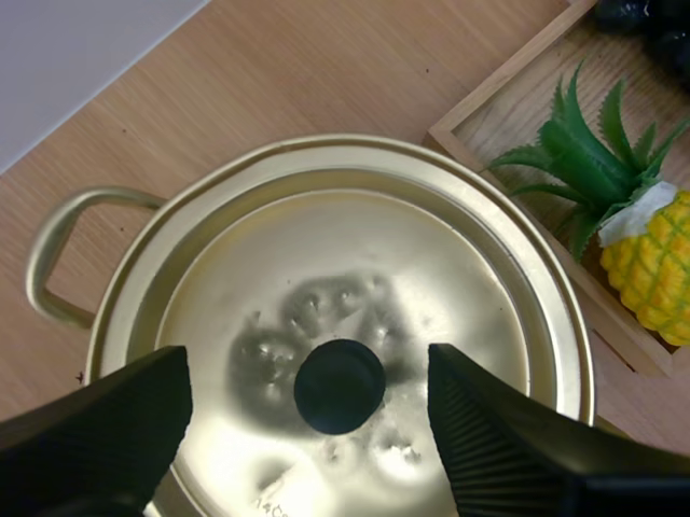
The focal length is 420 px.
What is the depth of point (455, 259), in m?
0.15
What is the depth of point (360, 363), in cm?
11.8
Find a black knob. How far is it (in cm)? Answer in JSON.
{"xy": [341, 385], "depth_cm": 11.8}
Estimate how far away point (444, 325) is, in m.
0.14
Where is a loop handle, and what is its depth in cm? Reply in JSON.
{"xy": [53, 248], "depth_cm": 13.6}
